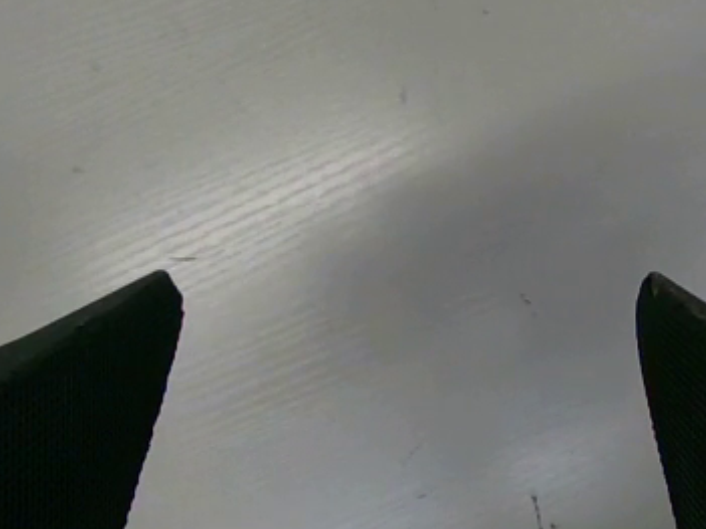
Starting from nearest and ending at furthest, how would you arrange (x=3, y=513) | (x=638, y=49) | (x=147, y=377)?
(x=3, y=513)
(x=147, y=377)
(x=638, y=49)

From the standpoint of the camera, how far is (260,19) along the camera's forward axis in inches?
13.09

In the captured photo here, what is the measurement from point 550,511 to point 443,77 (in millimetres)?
193

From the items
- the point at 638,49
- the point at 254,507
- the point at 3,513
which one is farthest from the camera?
the point at 254,507

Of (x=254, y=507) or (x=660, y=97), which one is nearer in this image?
(x=660, y=97)

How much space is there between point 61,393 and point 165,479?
0.842 ft

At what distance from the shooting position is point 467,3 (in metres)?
0.327

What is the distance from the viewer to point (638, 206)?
1.084 ft

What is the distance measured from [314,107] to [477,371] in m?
0.132

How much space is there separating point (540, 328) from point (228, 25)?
185 millimetres

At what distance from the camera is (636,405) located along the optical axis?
1.109ft

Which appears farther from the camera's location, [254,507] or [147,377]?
[254,507]

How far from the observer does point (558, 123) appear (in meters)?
0.329

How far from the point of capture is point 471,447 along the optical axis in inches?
13.51

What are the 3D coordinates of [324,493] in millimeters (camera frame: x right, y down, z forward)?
(-11, 97, 348)

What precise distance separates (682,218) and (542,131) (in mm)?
72

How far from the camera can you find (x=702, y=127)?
326mm

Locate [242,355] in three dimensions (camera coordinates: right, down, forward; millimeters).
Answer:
(-46, 38, 345)

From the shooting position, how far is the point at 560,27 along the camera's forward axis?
0.326 metres

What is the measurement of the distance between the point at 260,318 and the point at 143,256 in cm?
5.5

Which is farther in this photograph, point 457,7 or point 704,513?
point 457,7

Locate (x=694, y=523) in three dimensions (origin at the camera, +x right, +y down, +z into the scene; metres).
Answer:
(0.050, 0.038, 0.113)

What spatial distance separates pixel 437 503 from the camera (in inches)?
13.63
